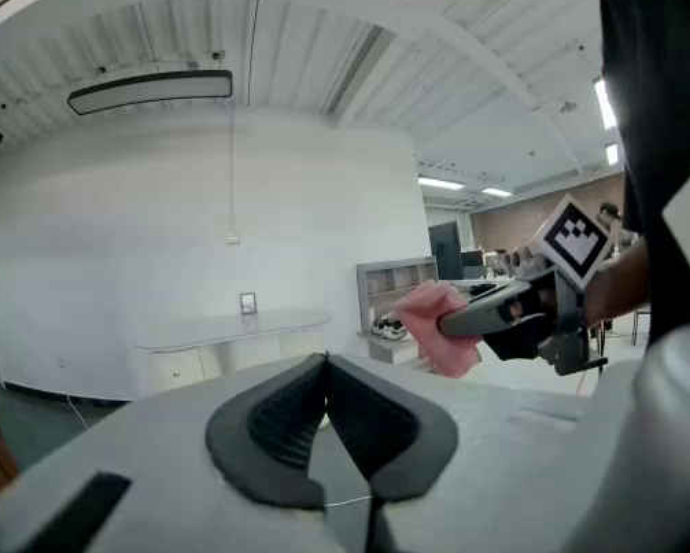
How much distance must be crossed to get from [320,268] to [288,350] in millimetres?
761

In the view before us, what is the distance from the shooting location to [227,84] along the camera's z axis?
2.739 feet

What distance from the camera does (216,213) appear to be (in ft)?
4.477

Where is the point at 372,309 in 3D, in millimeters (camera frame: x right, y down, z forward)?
(247, 297, 1855)

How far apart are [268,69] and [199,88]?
2.124 feet

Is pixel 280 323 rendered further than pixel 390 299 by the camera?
No

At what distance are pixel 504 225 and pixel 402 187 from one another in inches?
206.05

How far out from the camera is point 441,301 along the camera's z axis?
221mm

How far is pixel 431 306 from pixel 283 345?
114.3cm

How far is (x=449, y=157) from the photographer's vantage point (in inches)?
121.52

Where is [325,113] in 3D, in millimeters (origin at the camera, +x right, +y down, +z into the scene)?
(-169, -1712, 1779)

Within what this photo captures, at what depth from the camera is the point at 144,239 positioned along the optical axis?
1.121 m

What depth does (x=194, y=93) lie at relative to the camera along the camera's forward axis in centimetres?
81.2

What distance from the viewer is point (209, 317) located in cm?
134.2

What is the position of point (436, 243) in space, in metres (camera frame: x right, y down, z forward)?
(1.220, -0.418, 2.620)

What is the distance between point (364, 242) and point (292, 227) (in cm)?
67.9

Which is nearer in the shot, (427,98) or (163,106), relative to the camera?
(163,106)

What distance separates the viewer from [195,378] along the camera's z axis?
88.5 centimetres

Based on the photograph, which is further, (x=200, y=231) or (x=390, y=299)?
(x=390, y=299)

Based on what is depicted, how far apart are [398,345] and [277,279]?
3.464 feet

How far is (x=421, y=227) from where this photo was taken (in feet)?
7.385
